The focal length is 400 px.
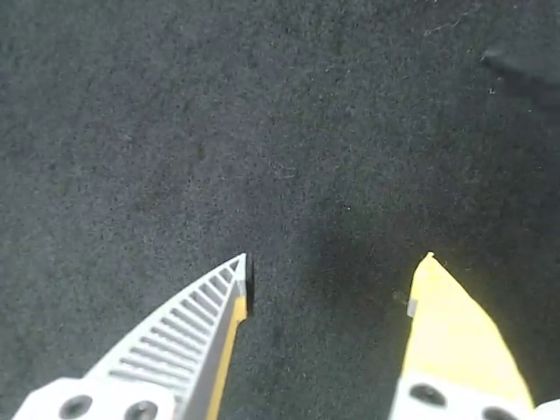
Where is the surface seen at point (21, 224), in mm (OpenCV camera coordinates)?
(-108, 8, 173)

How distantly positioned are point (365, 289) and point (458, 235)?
0.045 metres

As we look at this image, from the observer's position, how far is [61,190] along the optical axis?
0.566 ft

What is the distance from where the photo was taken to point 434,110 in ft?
0.546

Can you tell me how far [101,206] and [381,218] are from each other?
4.70 inches

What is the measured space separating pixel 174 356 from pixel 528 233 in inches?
6.02

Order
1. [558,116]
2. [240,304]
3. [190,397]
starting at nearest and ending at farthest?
[190,397], [240,304], [558,116]

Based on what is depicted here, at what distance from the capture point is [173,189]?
0.559ft

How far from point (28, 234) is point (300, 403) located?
5.45 inches

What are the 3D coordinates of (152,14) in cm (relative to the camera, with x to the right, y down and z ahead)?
(-5.0, -8.0, 16.9)

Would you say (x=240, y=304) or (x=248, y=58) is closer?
(x=240, y=304)

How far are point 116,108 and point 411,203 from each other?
0.131m

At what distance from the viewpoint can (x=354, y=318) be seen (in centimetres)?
17.0

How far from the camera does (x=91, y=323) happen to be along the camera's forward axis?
0.174 m

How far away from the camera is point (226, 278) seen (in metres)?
0.121

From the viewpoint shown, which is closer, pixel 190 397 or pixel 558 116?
pixel 190 397

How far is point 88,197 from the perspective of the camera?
172 mm

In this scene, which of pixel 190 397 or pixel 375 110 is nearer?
pixel 190 397

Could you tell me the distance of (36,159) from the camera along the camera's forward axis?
172 mm

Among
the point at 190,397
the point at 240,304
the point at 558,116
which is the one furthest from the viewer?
the point at 558,116

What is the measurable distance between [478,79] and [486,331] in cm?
11.6

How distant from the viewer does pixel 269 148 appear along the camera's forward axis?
0.553 ft

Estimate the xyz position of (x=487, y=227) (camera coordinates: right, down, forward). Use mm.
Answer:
(91, 10, 167)
